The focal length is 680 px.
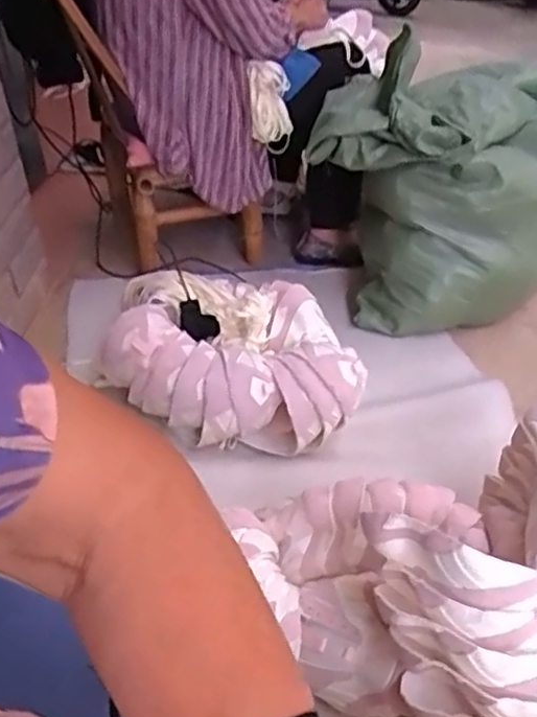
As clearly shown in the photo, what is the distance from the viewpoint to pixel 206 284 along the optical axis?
4.080 feet

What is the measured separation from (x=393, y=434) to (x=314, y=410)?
0.17 m

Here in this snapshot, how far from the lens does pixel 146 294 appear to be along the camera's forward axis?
1246 millimetres

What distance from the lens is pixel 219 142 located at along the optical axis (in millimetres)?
1443

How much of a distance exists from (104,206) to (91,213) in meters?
0.04

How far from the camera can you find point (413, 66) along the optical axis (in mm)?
1433

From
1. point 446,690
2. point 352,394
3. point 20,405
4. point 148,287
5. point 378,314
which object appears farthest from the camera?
point 378,314

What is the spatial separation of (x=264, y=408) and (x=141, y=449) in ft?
2.65

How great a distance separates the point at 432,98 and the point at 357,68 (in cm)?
22.1

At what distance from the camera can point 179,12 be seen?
4.327ft

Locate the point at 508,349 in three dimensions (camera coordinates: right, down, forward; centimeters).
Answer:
(55.0, -1.6, 153.6)

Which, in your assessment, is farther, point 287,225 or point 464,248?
point 287,225

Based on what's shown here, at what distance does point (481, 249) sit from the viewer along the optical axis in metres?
1.32

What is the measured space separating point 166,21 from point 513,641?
1.18m

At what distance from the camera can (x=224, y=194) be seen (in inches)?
59.22

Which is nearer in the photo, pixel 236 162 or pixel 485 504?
pixel 485 504

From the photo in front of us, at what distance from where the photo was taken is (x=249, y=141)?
1.47 meters

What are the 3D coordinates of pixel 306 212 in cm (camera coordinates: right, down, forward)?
(10.8, -38.0, 190.3)

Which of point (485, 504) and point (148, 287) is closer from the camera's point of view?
point (485, 504)

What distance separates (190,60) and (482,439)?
0.87 m

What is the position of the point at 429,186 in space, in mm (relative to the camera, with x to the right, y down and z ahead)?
(305, -314, 1313)

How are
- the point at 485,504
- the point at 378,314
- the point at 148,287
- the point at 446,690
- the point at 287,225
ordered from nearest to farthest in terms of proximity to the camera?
1. the point at 446,690
2. the point at 485,504
3. the point at 148,287
4. the point at 378,314
5. the point at 287,225

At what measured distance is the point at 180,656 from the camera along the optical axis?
24.1 centimetres
